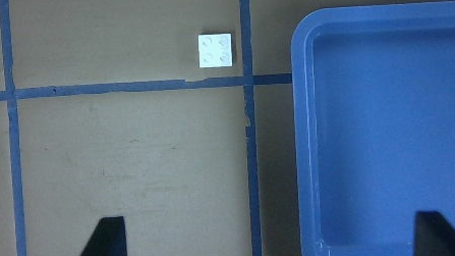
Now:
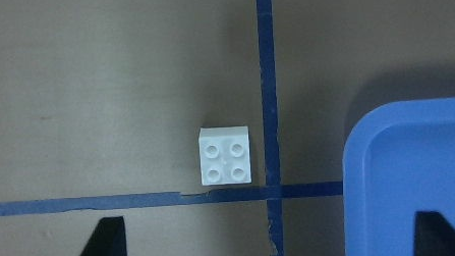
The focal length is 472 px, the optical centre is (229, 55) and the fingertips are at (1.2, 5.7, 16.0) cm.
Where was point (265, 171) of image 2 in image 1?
[242, 65]
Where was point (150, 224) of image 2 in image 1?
[163, 102]
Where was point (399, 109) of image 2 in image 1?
[328, 12]
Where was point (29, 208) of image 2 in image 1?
[81, 90]
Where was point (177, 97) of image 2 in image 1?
[183, 13]
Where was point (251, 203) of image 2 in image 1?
[233, 88]
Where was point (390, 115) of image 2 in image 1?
[322, 17]
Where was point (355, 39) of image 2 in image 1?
out of view
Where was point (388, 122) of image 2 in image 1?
[321, 21]
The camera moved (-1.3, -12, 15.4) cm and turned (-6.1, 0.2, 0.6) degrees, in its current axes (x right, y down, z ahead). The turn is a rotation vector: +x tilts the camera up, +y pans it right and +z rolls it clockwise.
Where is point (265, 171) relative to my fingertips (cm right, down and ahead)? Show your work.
Match in image 1: (242, 65)
Lens distortion: small
Without the rotation = (242, 65) rotated by (6.1, -0.2, -0.6) degrees = (240, 15)
Shift in y = 15 - 171 = -156 px
Pixels from centre = 15 - 55 = -40 px
Depth = (focal length · move down - pixels from centre · move ahead) / shift = (472 · (-12) - (-40) · 15.4) / (-156) = (-5664 - (-616)) / (-156) = -5048 / (-156) = 32.4 cm
Right of the camera = (x - centre x) · depth / focal length = (265 - 229) · 32.4 / 472 = 2.5 cm
Down from the camera = (y - centre y) · depth / focal length = (171 - 55) · 32.4 / 472 = 8.0 cm
From the fingertips = (right, down, depth) - fingertips = (2.5, 8.0, 32.4) - (1.2, 5.7, 16.0) = (1.3, 2.3, 16.4) cm
Is that point where the fingertips would close? no
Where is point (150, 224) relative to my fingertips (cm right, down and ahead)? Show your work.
Match in image 1: (163, 102)
Lens distortion: small
Without the rotation = (163, 102) rotated by (6.1, -0.2, -0.6) degrees = (162, 52)
Shift in y = 52 - 224 = -172 px
Pixels from centre = 52 - 55 = -3 px
Depth = (focal length · move down - pixels from centre · move ahead) / shift = (472 · (-12) - (-3) · 15.4) / (-172) = (-5664 - (-46.2)) / (-172) = -5617.8 / (-172) = 32.7 cm
Right of the camera = (x - centre x) · depth / focal length = (150 - 229) · 32.7 / 472 = -5.5 cm
Down from the camera = (y - centre y) · depth / focal length = (224 - 55) · 32.7 / 472 = 11.7 cm
From the fingertips = (right, down, depth) - fingertips = (-5.5, 11.7, 32.7) - (1.2, 5.7, 16.0) = (-6.7, 6.0, 16.7) cm
Is that point where the fingertips would close? no
